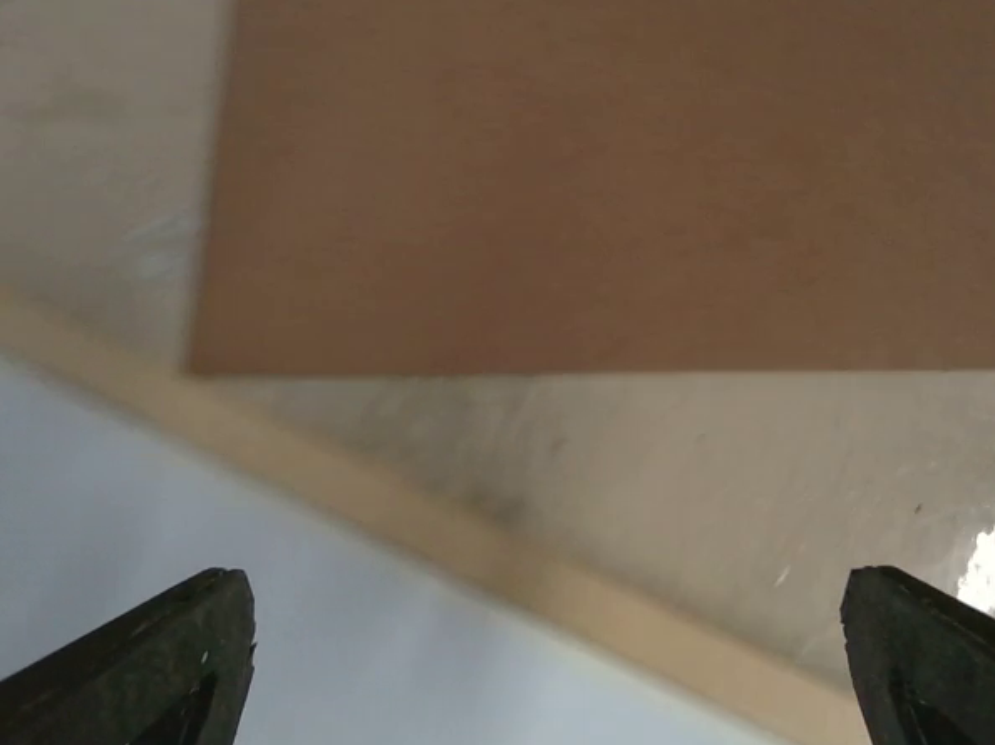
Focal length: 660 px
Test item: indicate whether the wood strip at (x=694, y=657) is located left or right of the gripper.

right

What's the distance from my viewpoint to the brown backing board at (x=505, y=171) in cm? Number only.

19.9

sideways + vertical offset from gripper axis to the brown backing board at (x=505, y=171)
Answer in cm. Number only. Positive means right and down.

[-1.3, -4.2]

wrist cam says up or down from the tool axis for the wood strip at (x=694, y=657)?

down

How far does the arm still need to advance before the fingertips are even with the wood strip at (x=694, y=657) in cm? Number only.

4.8

